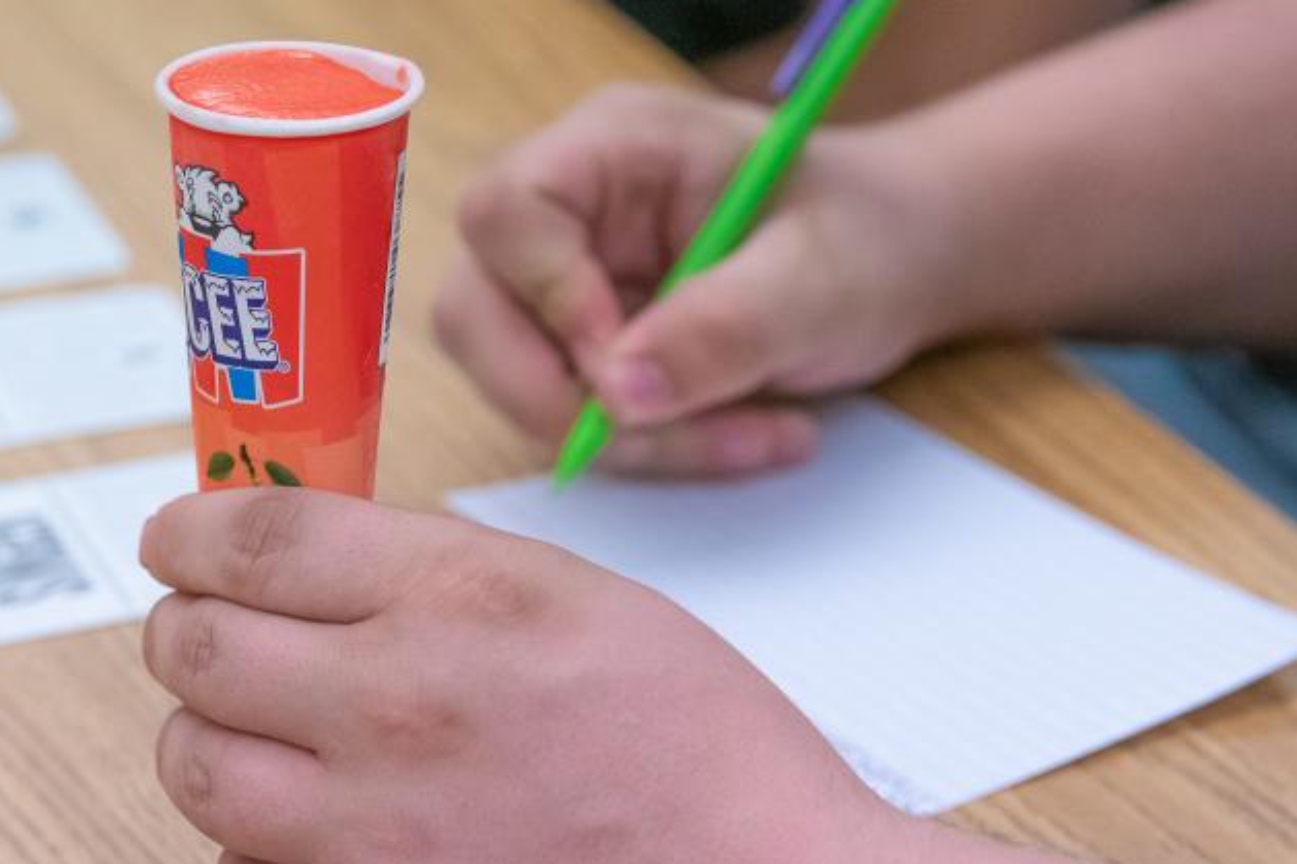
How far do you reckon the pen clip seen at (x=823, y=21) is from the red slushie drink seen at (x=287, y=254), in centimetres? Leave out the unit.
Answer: 19.5
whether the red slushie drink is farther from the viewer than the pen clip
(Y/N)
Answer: N.
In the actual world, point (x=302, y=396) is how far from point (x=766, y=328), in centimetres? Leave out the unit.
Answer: 16.6
